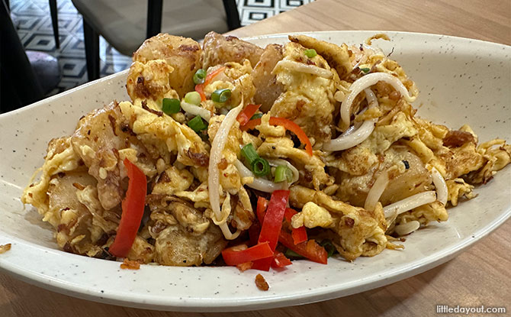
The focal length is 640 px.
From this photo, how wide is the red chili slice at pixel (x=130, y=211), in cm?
0.9 cm
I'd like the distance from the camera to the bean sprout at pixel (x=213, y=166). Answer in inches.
10.8 in
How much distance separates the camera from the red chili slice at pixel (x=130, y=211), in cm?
27.7 cm
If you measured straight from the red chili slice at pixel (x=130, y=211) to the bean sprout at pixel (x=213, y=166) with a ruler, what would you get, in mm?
41 mm
